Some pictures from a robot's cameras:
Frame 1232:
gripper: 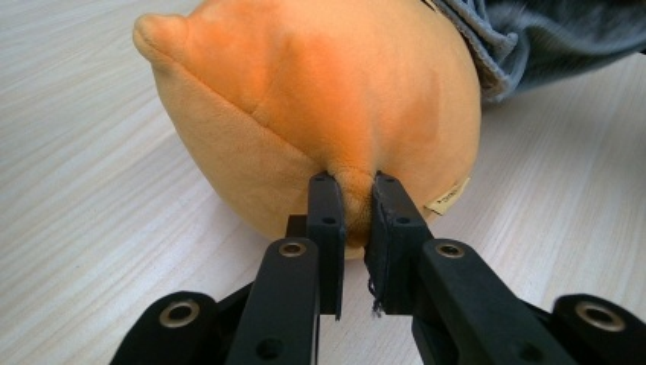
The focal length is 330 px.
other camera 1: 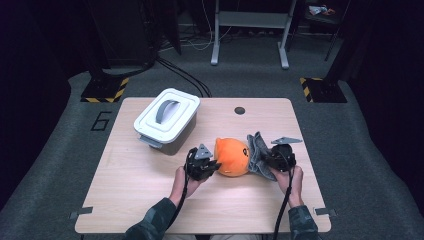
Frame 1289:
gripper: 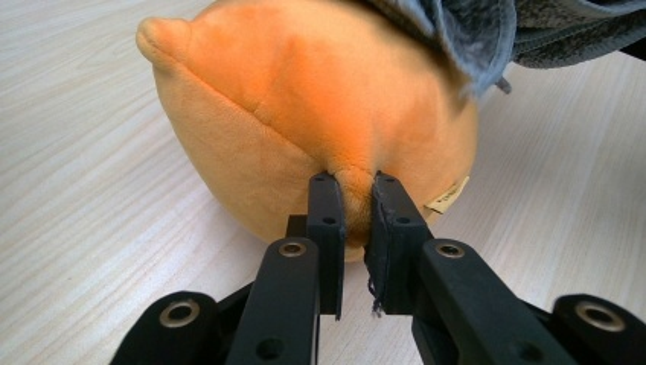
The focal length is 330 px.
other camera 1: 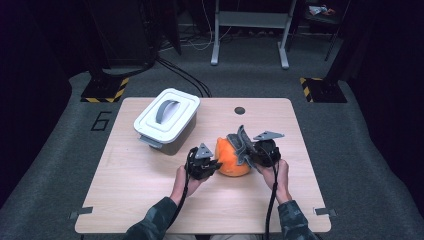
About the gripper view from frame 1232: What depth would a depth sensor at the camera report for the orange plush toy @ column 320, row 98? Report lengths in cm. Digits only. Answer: 9.0
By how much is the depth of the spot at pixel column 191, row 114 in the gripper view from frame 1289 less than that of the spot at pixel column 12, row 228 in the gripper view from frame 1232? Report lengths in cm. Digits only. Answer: 6.5
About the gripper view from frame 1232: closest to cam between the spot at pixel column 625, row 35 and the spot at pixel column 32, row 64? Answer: spot at pixel column 625, row 35
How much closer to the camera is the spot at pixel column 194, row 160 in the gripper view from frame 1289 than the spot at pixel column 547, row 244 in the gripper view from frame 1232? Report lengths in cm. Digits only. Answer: 6.5
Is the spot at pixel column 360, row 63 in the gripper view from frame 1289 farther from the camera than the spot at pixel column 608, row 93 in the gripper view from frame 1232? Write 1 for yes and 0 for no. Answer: 0
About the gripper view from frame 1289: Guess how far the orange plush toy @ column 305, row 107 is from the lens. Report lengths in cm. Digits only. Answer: 11.1
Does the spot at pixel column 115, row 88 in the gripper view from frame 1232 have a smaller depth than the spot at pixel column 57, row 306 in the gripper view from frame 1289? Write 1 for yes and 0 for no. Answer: 0
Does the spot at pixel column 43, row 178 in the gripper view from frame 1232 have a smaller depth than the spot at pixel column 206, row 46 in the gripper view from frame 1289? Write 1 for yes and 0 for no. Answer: 0
